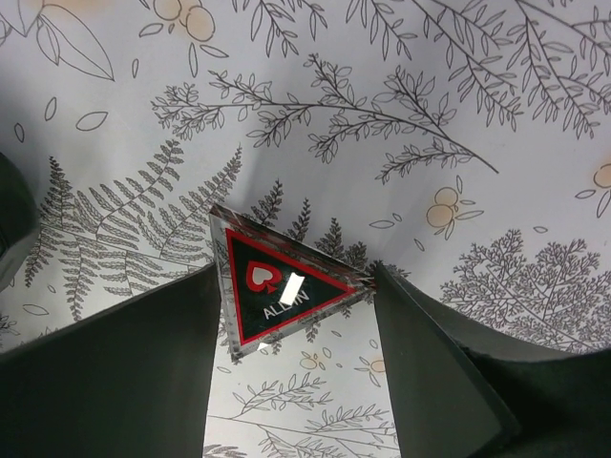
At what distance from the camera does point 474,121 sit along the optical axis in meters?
0.13

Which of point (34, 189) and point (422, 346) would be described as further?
point (34, 189)

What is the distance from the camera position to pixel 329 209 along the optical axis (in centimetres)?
14.1

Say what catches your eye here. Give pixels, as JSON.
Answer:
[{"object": "small clear-edged triangle", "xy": [282, 290]}]

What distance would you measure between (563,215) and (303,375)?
131 millimetres

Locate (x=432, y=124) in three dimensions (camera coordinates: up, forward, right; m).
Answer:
(0.036, 0.127, 0.044)

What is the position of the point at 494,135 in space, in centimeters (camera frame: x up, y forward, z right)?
(3.3, 12.9, 6.6)

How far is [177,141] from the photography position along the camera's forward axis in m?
0.13

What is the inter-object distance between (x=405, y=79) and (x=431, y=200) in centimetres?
4.5

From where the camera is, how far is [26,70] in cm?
11.9

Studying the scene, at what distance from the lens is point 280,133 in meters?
0.13

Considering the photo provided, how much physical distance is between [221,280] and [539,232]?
0.401 feet

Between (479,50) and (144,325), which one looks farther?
(479,50)

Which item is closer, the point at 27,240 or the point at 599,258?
the point at 27,240

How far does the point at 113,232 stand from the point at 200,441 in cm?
8.4

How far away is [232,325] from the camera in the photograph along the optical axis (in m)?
0.15

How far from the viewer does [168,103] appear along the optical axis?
0.12 metres

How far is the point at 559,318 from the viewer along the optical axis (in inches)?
6.48
